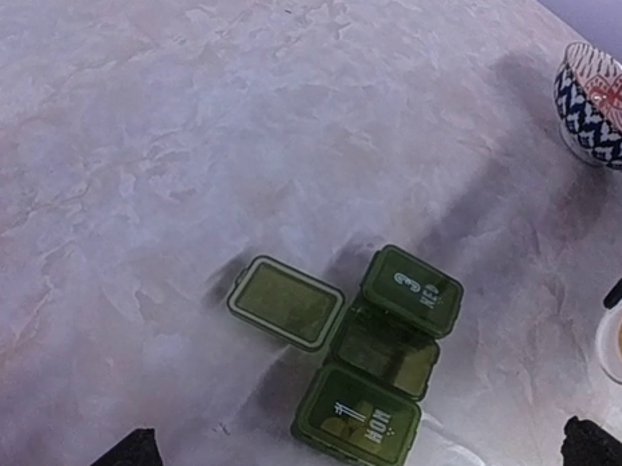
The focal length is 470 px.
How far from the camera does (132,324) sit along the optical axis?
177 mm

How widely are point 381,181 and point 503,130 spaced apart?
118mm

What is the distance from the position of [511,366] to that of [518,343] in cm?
1.4

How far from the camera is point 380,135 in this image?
10.50 inches

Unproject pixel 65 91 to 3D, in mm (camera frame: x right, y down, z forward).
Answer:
(-135, -75, 227)

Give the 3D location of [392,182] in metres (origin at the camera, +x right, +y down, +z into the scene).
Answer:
(0.043, -0.027, 0.250)

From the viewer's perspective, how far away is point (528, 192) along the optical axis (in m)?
0.278

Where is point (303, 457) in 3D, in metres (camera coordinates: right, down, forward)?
(-0.004, 0.085, 0.166)

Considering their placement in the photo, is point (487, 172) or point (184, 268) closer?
point (184, 268)

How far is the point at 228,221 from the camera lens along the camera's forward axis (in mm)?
212

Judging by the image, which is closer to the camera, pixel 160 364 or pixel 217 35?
pixel 160 364

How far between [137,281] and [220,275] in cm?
3.5

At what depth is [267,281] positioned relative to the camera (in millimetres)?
187

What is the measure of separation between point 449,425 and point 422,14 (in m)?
0.324

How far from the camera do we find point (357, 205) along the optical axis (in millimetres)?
236

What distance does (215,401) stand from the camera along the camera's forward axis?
0.558ft

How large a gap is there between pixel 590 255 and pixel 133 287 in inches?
10.29

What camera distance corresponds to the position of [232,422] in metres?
0.167

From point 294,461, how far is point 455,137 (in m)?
0.213

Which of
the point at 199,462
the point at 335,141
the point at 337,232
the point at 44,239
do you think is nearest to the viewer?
the point at 199,462

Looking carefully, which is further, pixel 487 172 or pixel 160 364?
pixel 487 172

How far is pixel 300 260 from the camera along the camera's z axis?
212 millimetres

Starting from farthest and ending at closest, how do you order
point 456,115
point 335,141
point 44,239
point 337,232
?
point 456,115 → point 335,141 → point 337,232 → point 44,239
